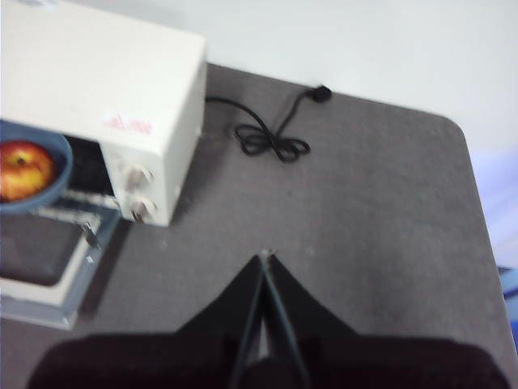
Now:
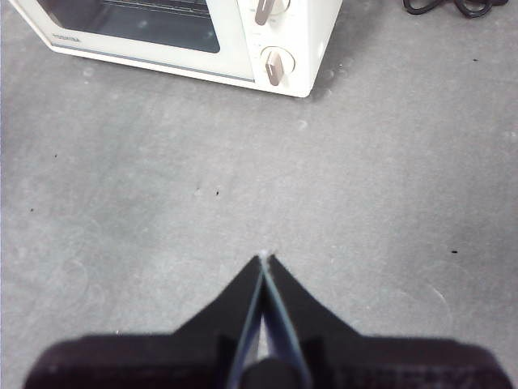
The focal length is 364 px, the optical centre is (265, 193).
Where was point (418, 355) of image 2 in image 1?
on the gripper
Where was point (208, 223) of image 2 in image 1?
hidden
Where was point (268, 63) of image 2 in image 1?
[134, 209]
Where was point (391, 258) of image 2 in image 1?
hidden
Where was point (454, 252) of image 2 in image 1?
hidden
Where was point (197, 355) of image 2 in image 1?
on the gripper
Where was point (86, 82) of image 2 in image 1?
out of view
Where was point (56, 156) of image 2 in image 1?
out of view
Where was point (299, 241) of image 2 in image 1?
hidden
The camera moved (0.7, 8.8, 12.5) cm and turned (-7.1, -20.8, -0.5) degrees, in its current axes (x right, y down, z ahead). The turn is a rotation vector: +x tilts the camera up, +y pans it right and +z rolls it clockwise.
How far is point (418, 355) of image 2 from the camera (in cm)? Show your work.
Match in image 1: it moves with the camera, so can't triangulate
Depth ≈ 5.5 cm
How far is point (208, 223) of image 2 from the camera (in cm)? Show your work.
Match in image 1: hidden, so can't triangulate
Depth ≈ 39.2 cm
